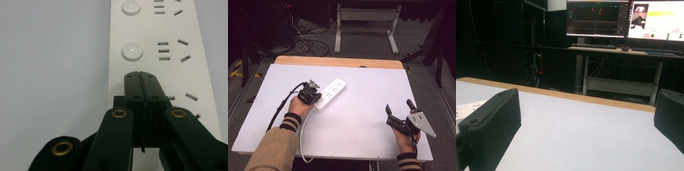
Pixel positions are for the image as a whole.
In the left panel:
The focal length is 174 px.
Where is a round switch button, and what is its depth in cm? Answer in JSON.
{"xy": [132, 51], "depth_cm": 12.8}
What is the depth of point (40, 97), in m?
0.155
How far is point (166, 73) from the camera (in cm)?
12.1
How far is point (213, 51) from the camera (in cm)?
16.1
